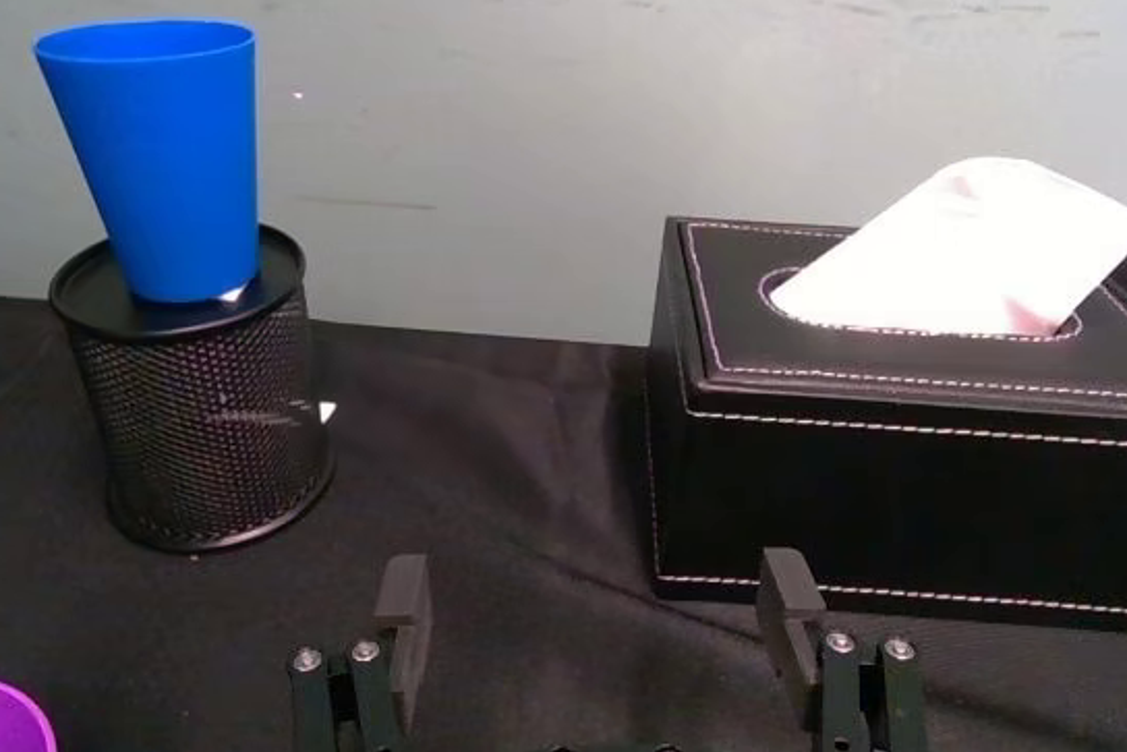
Q: Report the longest visible dimension of the blue cup.
A: 13.5 cm
B: 9.2 cm
C: 6.3 cm
A: B
